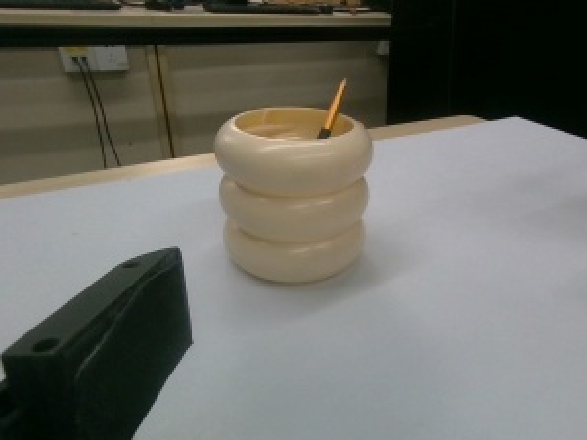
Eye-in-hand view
[request] Any idea how wide the cream ribbed holder is (centimeters)? Tell me briefly.
[reply] From the image, the width of the cream ribbed holder is estimated at 9.6 centimetres.
[request] How far into the scene is the pencil, counting from the camera (centimeters)? Tell me briefly.
[reply] The pencil appears at a camera distance of 29.4 centimetres.
[request] What distance is the cream ribbed holder from the camera at (centimeters)? Tell me briefly.
[reply] Measured from the camera, the cream ribbed holder is 24.8 centimetres away.
